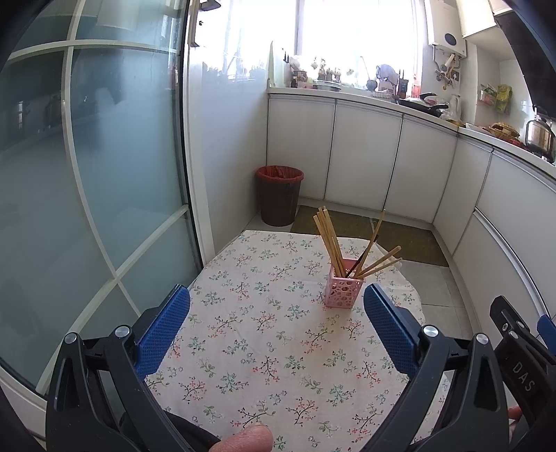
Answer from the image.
estimated width of the red waste bin at 278,184: 9.2 inches
the red waste bin at 278,184 depth: 43.2 inches
the floral cloth at 259,349 / the pink holder at 342,291 distance: 8.6 inches
length of the red waste bin at 278,184: 14.5 inches
the pink holder at 342,291 observed depth: 17.7 inches
range to the floral cloth at 259,349: 15.1 inches
